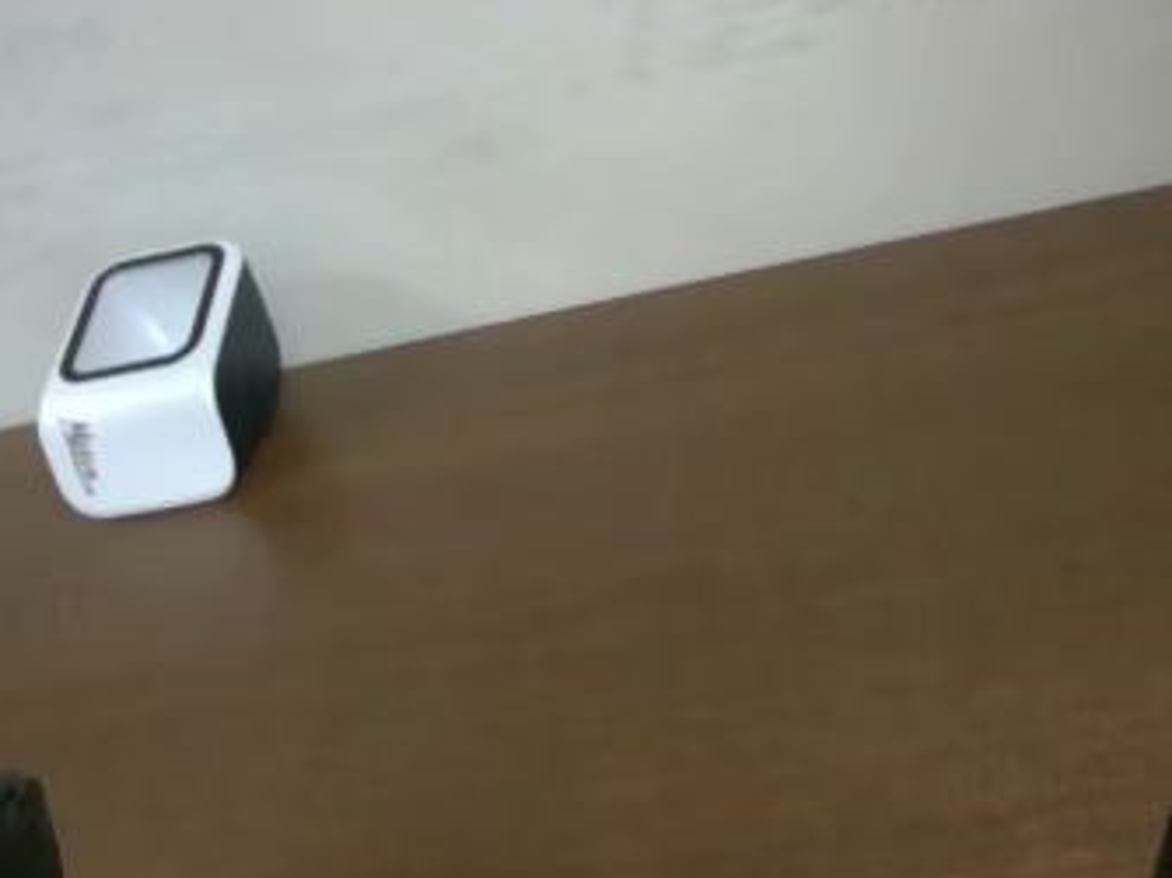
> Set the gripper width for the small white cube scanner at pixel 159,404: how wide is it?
About 0.11 m.
